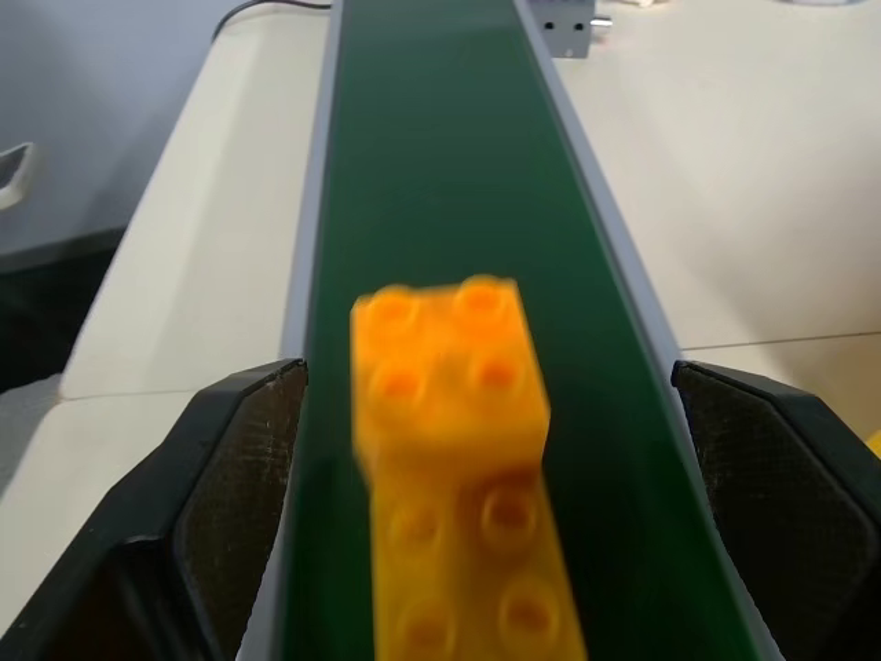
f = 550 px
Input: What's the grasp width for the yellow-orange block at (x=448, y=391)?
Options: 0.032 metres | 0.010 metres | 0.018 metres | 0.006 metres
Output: 0.032 metres
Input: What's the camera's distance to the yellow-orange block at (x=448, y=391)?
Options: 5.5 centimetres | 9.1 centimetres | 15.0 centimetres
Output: 9.1 centimetres
